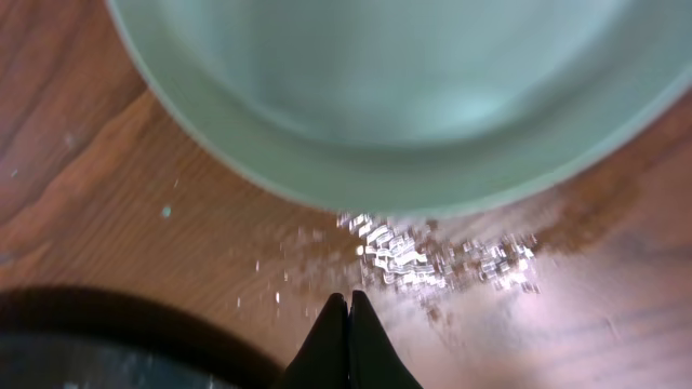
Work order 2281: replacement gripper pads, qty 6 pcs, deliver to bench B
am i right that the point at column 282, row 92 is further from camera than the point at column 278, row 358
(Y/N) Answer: N
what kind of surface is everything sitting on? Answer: It's a brown wood-grain surface with some shiny wet-looking spots.
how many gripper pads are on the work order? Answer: The work order lists 6 pcs.
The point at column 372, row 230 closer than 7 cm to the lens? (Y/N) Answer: N
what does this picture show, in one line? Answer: A close-up of a pale green dish on a wood-grain surface with shiny wet-looking spots, plus a dark curved rim in the lower left and a black gripper tip at the bottom.
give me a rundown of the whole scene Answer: A pale green dish with a smooth rounded edge fills much of the top of the frame, on a brown wood-grain surface. Below it there are glossy, wet-looking patches catching the light. A dark curved rim shows in the lower left, and a black pointed gripper tip pokes in at the bottom.
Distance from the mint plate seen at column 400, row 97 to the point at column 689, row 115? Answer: Estimated: 11.6 cm.
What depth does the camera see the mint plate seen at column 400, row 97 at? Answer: Roughly 14.6 cm from the viewpoint.
